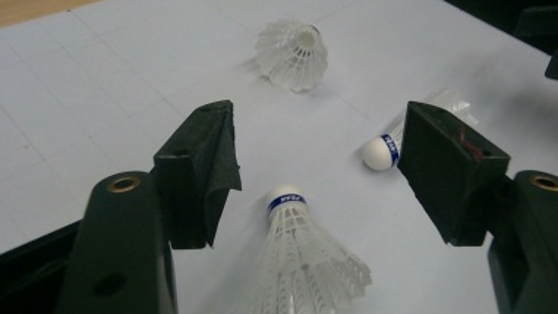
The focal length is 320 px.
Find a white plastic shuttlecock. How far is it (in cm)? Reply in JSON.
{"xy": [290, 57], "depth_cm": 28.3}
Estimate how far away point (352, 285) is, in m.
0.181
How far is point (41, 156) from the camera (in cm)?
20.9
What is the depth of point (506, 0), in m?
0.483
